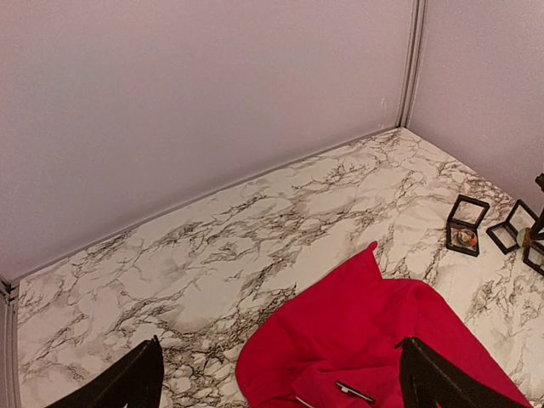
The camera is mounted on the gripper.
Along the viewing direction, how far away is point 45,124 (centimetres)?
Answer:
36.0
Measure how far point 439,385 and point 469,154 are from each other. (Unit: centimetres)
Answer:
82.9
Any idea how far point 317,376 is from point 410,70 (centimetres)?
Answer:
83.2
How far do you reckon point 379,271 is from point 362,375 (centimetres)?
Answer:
20.5
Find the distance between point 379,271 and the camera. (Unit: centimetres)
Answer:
44.1
